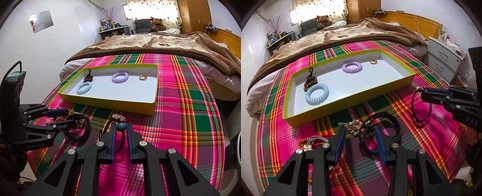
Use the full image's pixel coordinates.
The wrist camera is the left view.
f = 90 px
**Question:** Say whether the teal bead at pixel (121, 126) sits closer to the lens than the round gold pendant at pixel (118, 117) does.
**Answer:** yes

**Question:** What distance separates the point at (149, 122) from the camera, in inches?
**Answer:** 6.2 in

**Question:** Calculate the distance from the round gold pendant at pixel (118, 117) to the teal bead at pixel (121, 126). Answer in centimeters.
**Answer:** 2.5 cm

